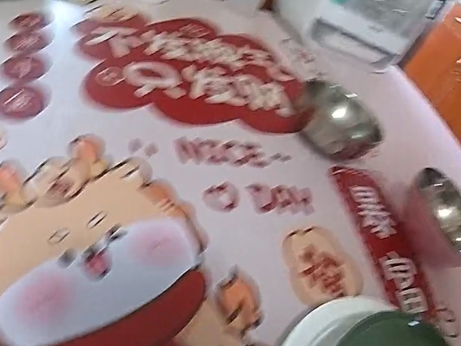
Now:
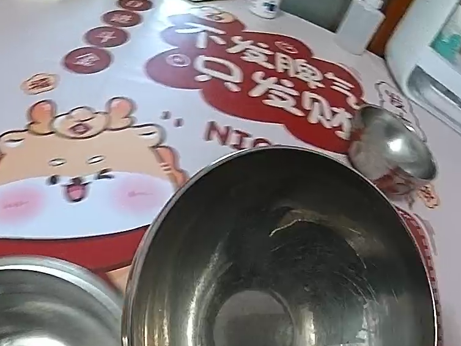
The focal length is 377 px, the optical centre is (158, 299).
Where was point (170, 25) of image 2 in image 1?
[80, 38]
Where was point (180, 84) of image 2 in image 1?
[127, 104]
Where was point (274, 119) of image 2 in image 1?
[226, 117]
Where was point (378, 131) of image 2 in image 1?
[325, 104]
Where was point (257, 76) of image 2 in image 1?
[187, 73]
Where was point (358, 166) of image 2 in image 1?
[317, 144]
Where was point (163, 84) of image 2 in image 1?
[111, 108]
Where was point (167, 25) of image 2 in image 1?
[77, 39]
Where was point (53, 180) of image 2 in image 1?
[66, 258]
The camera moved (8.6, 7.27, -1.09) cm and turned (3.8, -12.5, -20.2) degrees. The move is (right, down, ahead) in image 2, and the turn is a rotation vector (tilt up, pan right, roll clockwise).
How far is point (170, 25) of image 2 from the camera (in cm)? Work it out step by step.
Match in image 1: (80, 38)
Lens distortion: too large to triangulate
Depth by eye ≈ 42.2 cm
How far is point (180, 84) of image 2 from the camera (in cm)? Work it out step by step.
Match in image 1: (127, 104)
Lens distortion: too large to triangulate
Depth by eye ≈ 36.1 cm
